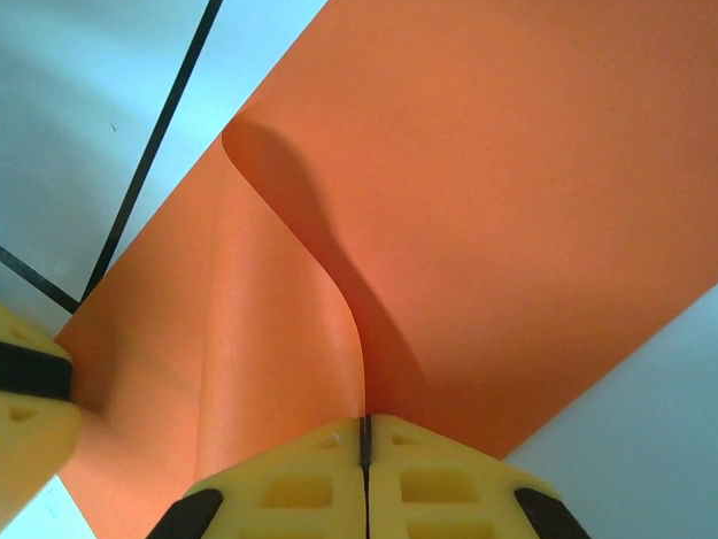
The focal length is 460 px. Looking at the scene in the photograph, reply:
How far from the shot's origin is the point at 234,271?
4.02 inches

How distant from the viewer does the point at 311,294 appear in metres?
0.10

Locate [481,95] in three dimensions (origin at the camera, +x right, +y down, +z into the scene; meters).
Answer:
(0.025, -0.035, 0.091)

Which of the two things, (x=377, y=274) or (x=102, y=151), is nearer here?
(x=377, y=274)

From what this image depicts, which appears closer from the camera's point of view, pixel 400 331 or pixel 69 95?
pixel 400 331

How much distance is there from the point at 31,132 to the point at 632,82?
0.497 ft

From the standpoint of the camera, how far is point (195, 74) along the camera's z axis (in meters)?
0.11

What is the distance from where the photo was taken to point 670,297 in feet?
0.26

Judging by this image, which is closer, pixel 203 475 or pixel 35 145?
pixel 203 475

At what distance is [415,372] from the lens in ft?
0.30

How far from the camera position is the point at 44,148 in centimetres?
12.7

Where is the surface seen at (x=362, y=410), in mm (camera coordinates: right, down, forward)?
(1, 30, 95)

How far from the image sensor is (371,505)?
0.06 meters

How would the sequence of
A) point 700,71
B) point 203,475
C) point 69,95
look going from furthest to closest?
point 69,95 > point 203,475 > point 700,71

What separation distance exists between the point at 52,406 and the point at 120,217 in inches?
1.89

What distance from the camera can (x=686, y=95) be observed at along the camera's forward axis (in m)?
0.08

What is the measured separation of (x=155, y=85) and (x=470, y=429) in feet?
0.37

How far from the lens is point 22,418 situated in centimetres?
9.3

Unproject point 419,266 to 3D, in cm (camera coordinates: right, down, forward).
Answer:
(1.2, -0.1, 9.3)

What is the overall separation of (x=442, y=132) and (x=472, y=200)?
0.01 m

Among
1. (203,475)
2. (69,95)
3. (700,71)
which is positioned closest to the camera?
(700,71)

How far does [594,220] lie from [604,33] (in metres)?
0.04

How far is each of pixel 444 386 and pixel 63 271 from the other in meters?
0.11
